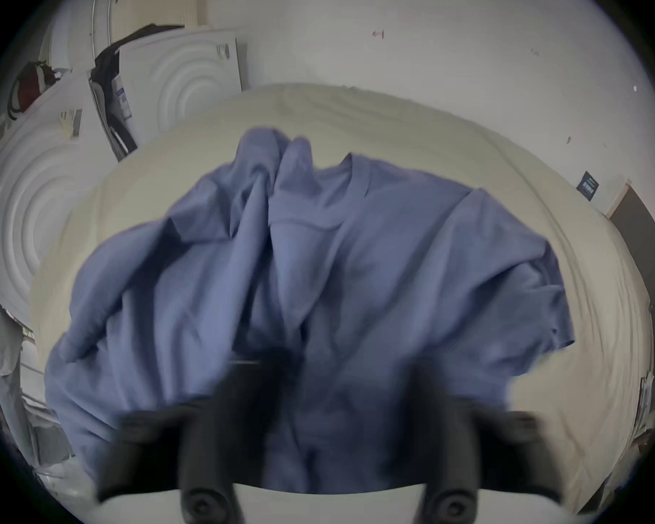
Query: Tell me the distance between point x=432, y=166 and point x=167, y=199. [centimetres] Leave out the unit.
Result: 37.1
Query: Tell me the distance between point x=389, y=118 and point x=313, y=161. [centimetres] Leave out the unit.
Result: 31.0
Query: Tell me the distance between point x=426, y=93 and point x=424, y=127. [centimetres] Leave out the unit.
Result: 47.7
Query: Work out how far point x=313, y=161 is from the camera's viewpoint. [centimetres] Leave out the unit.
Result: 23.7
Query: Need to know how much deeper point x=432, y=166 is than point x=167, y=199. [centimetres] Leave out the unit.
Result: 3.9
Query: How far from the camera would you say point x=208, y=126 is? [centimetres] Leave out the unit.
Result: 39.3
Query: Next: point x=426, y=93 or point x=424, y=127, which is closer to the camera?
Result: point x=424, y=127
